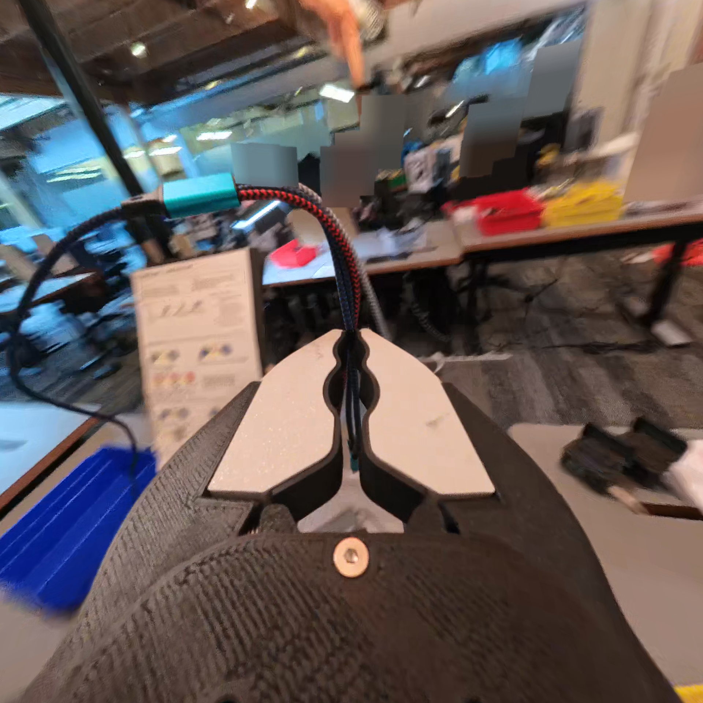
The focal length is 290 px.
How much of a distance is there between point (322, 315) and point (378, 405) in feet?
8.62

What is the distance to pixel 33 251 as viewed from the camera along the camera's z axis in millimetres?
2736

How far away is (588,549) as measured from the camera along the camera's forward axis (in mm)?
55

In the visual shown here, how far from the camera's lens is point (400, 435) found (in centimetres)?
7.7

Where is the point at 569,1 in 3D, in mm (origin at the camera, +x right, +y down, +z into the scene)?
(3274, -5250, 4421)

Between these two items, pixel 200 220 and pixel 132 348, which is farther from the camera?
pixel 132 348

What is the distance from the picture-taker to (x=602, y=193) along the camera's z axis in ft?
4.41

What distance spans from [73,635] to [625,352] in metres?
2.30

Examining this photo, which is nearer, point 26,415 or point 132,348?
point 26,415

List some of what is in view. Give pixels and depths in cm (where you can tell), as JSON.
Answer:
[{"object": "teal splitter sleeve", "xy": [197, 194], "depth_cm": 9.8}, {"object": "dark cable", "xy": [34, 289]}]

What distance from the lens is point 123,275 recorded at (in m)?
4.66

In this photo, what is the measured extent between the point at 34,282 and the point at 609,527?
721 mm

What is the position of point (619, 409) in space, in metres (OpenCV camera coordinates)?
(1.288, 0.281, 1.418)

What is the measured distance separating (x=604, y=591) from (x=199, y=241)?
287.1 cm

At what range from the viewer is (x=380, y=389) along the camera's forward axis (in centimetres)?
9.3

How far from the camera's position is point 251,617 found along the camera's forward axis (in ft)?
0.14

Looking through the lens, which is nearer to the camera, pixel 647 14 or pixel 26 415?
pixel 26 415

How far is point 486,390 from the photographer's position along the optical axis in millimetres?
1685
